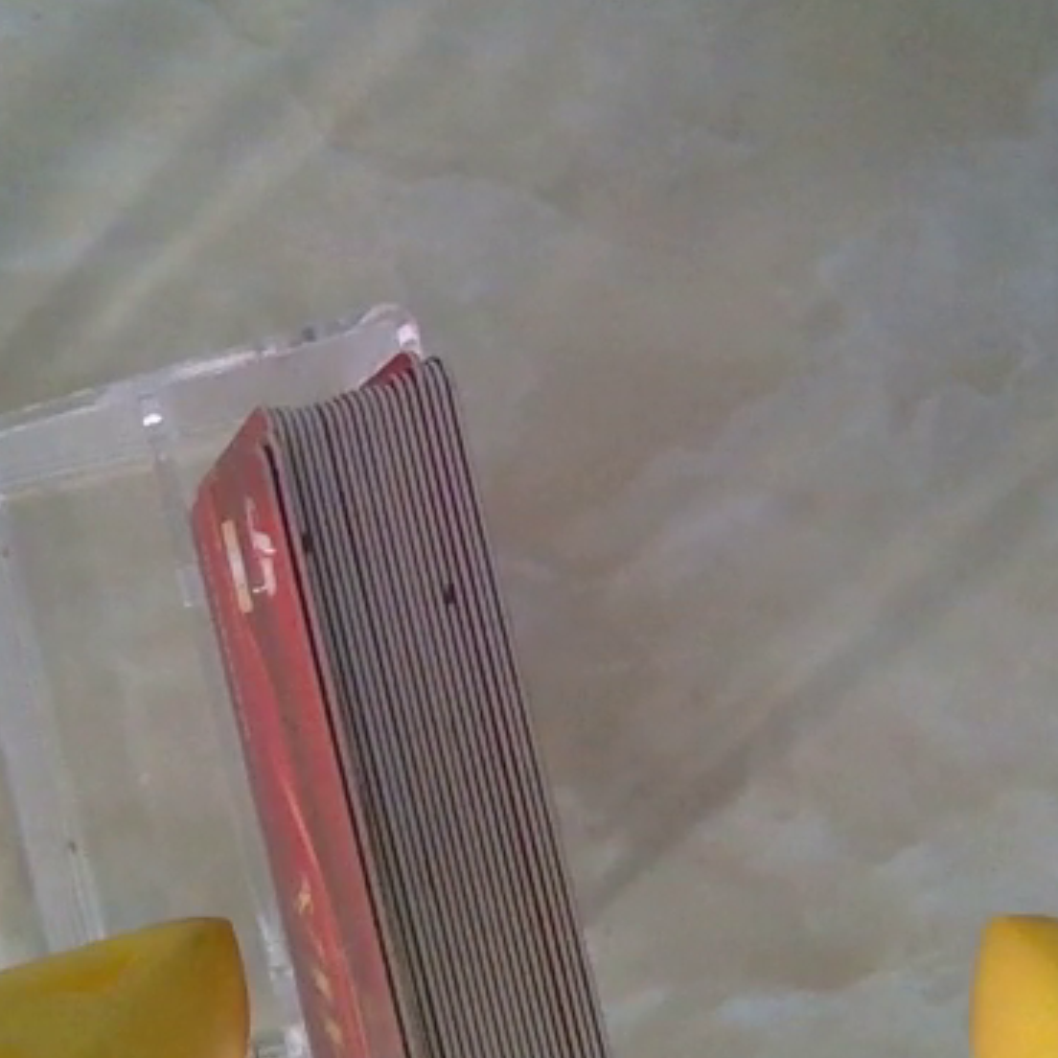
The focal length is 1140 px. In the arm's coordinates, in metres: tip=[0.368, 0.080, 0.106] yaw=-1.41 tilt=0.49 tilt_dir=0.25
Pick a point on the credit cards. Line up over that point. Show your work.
Credit cards: pixel (415, 829)
Spot straight below the gripper: (630, 780)
Error right in the picture ≈ -0.019 m
Error up in the picture ≈ 0.008 m (measured in the arm's xy plane; from this camera angle, the point appears below the landing spot)
Picture right, in the arm's axes = (cos(yaw), sin(yaw)) = (cos(-1.41), sin(-1.41)) = (0.160, -0.987)
Picture up, in the arm's axes = (-sin(yaw), cos(yaw)) = (0.987, 0.160)
Move = error right · picture right + error up · picture up = -0.019 · (0.160, -0.987) + 0.008 · (0.987, 0.160) = (0.005, 0.020) m
Target = tip + move = (0.368, 0.080) + (0.005, 0.020) = (0.373, 0.100) m
Distance to move = √(0.005² + 0.020²) = 0.021 m
Already lined up (within 0.02 m)? 0.021 ≥ 0.02, so no
